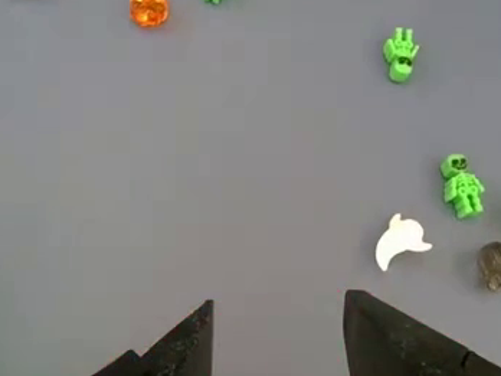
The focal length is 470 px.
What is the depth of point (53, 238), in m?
0.236
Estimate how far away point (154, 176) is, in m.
0.250
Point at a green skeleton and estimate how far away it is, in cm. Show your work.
Position in the image: (462, 185)
Endpoints: (445, 187), (481, 184)
Apparent size = √((481 − 445)² + (187 − 184)²) = 36 px
True size ≈ 2.0 cm
Distance = focal length × true size ÷ apparent size = 470 × 2.0 ÷ 36 = 26.1 cm
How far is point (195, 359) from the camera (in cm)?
7.9
